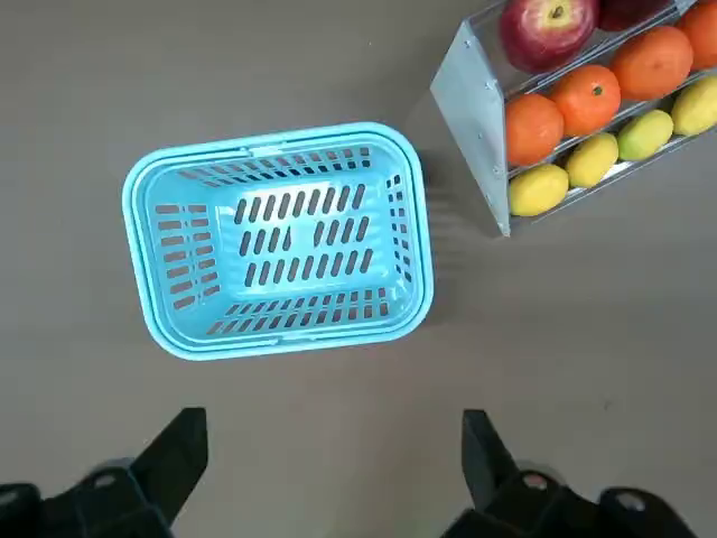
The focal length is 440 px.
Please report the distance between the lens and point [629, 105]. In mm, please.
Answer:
536
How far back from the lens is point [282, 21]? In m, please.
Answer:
0.600
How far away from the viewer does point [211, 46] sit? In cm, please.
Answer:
60.7
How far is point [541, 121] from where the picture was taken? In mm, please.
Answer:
451
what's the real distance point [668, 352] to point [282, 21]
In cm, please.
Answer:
74.5
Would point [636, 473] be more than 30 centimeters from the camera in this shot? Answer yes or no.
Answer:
yes
